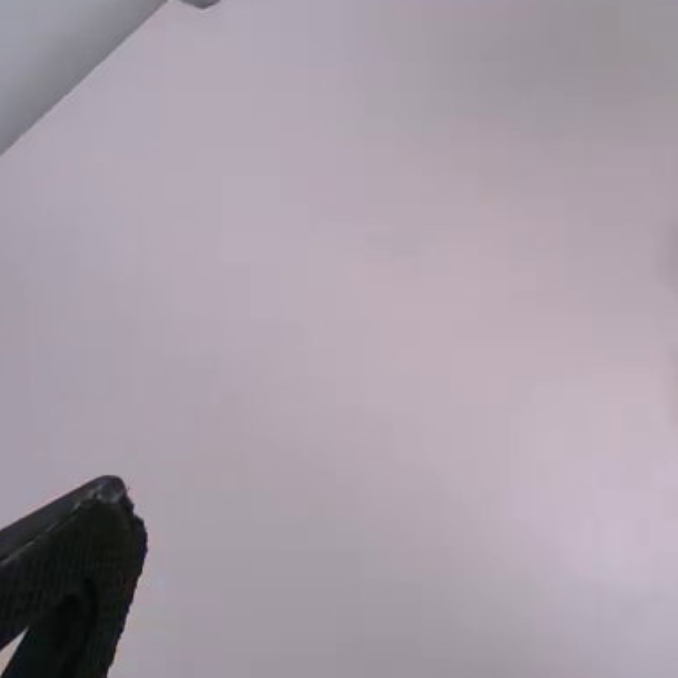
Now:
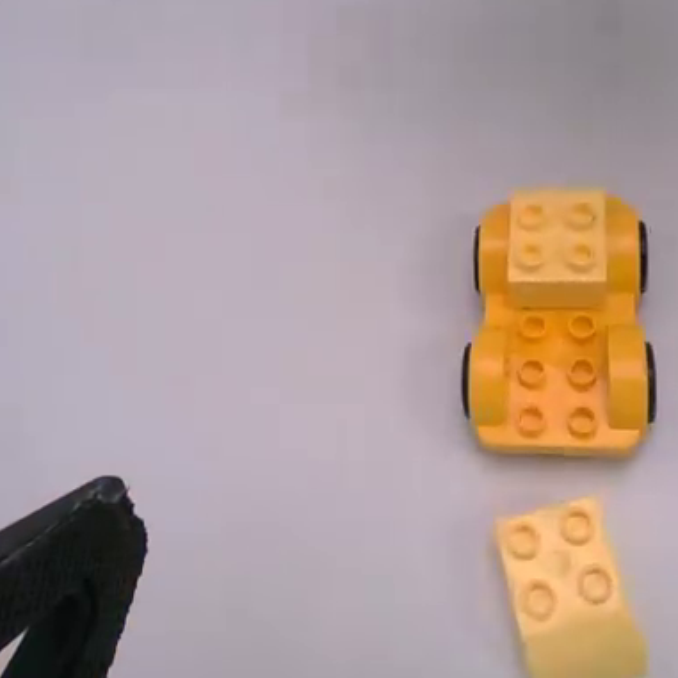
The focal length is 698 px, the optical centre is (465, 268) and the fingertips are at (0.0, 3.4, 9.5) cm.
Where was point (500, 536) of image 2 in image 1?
out of view
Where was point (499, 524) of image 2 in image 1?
out of view
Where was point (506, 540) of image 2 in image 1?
out of view
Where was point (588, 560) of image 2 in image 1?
out of view
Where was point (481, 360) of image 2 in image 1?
out of view
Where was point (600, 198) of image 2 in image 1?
out of view
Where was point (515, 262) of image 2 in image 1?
out of view
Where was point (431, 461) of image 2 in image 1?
[673, 307]
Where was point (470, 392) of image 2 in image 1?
out of view
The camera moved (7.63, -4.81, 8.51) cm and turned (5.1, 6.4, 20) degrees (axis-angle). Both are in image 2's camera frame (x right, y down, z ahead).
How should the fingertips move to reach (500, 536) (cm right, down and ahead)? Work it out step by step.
In image 1: out of view, so can't triangulate
Estimated depth ≈ 20.3 cm
Right of the camera = (x - centre x) · depth / focal length = (500 - 465) · 20.3 / 698 = 1.0 cm
Down from the camera = (y - centre y) · depth / focal length = (536 - 268) · 20.3 / 698 = 7.8 cm
Offset = (right, down, depth) - fingertips = (1.0, 7.8, 20.3) - (0.0, 3.4, 9.5) = (1.0, 4.4, 10.8) cm
Between the fingers? no
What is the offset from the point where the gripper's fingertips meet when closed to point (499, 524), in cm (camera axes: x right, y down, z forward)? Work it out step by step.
In image 1: out of view, so can't triangulate
Estimated depth ≈ 20.5 cm
Right of the camera = (x - centre x) · depth / focal length = (499 - 465) · 20.5 / 698 = 1.0 cm
Down from the camera = (y - centre y) · depth / focal length = (524 - 268) · 20.5 / 698 = 7.5 cm
Offset = (right, down, depth) - fingertips = (1.0, 7.5, 20.5) - (0.0, 3.4, 9.5) = (1.0, 4.1, 11.0) cm
Between the fingers? no
